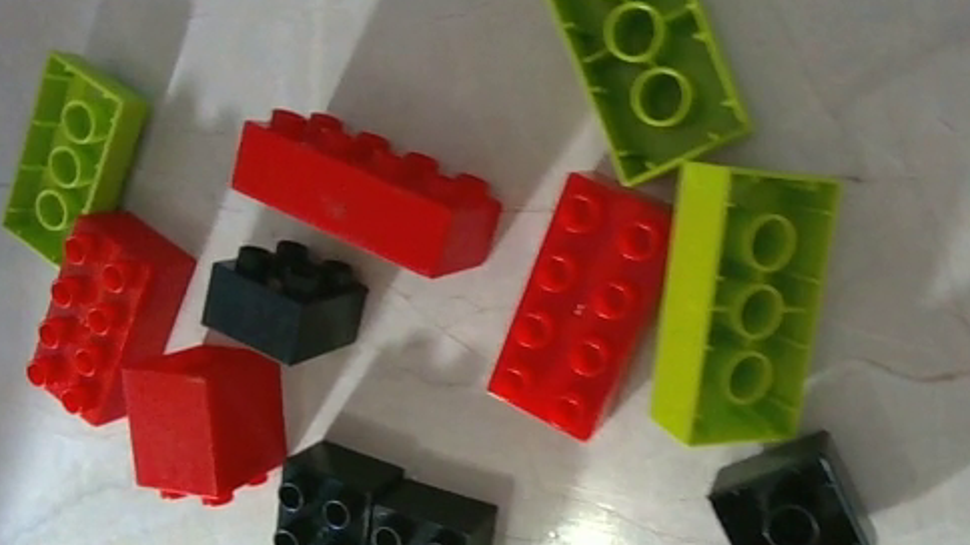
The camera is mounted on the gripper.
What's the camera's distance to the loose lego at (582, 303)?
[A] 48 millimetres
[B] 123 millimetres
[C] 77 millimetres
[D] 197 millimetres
D
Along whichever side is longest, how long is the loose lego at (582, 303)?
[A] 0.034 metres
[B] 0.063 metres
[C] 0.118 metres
B
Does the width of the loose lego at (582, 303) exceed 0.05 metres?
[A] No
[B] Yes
A
